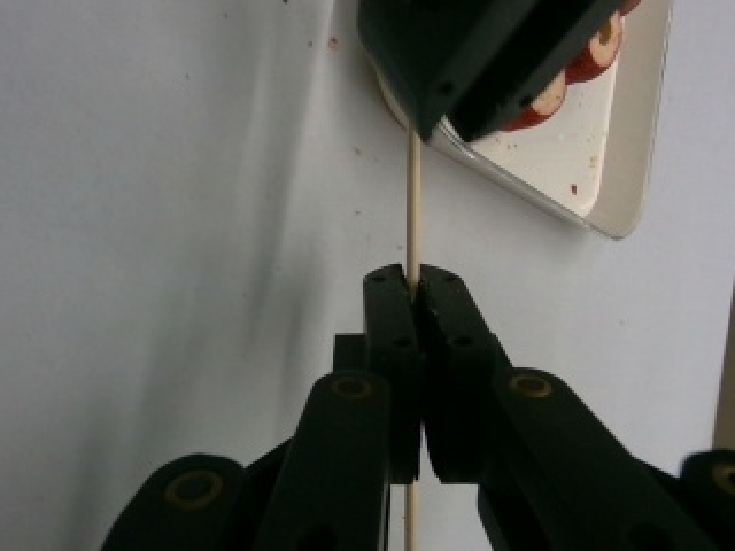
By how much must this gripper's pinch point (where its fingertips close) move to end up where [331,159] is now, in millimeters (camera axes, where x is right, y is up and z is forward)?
(-17, 37, 11)

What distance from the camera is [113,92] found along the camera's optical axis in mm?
90

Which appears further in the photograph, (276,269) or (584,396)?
(584,396)

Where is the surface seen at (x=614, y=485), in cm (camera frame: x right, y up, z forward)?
(2.6, -2.2, 5.2)

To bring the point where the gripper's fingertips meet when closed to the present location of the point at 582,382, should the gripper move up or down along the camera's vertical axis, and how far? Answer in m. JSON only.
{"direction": "down", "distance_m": 0.039}

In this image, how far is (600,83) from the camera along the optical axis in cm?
21.1

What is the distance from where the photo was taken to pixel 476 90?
8.2cm

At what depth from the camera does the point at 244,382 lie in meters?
0.111

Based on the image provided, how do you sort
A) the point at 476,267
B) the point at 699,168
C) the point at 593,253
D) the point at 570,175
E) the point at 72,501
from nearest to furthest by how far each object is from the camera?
the point at 72,501, the point at 476,267, the point at 570,175, the point at 593,253, the point at 699,168

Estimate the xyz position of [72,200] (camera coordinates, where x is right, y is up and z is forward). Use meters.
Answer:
(-0.052, 0.013, 0.086)

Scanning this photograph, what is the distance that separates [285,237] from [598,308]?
0.553 feet

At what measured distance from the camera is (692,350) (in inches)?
12.79

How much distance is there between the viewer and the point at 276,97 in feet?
0.368

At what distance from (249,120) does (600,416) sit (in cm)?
21.4

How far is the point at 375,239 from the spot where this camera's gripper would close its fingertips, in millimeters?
29

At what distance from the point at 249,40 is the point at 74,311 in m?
0.066

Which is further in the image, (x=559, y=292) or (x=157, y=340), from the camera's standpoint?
(x=559, y=292)

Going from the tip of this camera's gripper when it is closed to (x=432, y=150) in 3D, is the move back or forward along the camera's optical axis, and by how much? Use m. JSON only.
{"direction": "forward", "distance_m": 0.036}

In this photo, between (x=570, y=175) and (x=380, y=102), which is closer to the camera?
(x=380, y=102)

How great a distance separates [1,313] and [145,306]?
2.3cm

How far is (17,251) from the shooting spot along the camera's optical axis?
0.266 feet

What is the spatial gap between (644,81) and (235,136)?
191 mm

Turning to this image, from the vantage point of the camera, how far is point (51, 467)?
0.282 ft

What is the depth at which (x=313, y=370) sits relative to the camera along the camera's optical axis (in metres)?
0.123

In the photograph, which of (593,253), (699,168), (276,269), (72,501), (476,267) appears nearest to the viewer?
(72,501)

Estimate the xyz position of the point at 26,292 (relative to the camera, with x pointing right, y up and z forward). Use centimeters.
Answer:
(-5.7, -0.3, 8.2)

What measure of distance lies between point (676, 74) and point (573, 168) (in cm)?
13.9
